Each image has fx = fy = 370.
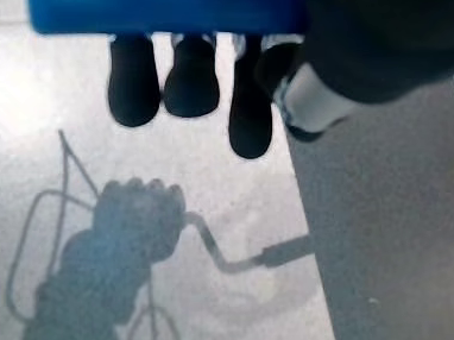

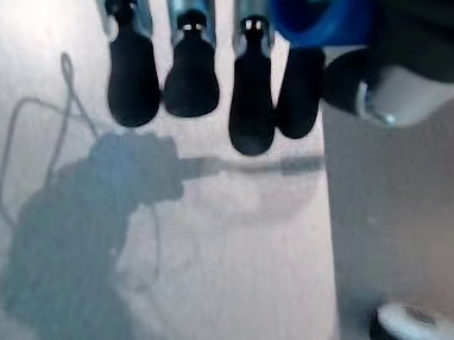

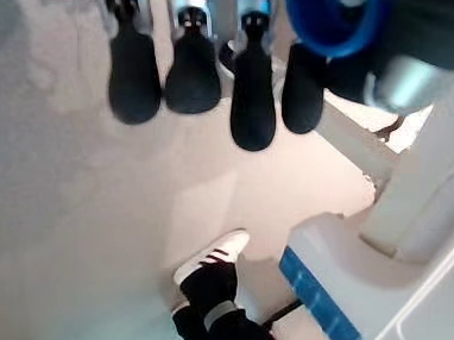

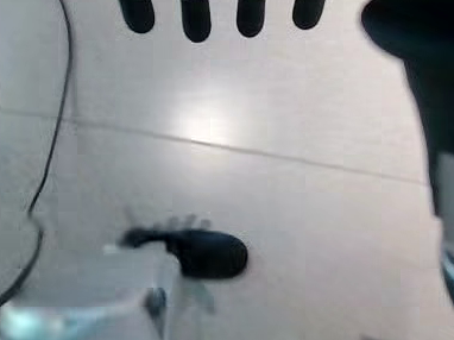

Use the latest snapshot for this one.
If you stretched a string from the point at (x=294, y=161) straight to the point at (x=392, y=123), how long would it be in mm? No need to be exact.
192
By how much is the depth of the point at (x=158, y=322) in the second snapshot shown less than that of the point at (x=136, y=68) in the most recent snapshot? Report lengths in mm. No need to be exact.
180
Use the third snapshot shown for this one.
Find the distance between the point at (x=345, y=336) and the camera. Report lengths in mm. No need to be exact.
400
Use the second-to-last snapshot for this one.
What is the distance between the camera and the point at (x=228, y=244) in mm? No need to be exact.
1213
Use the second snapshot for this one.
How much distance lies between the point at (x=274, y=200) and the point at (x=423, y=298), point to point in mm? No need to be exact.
334
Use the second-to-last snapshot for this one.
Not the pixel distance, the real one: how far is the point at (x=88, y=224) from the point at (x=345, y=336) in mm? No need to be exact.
634
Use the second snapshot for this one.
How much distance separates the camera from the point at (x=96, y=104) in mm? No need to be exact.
386
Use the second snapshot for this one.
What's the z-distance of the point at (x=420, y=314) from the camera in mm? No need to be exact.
513
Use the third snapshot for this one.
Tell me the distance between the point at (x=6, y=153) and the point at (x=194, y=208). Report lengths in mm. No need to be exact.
509
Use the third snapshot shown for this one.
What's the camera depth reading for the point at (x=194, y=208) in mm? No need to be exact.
1041
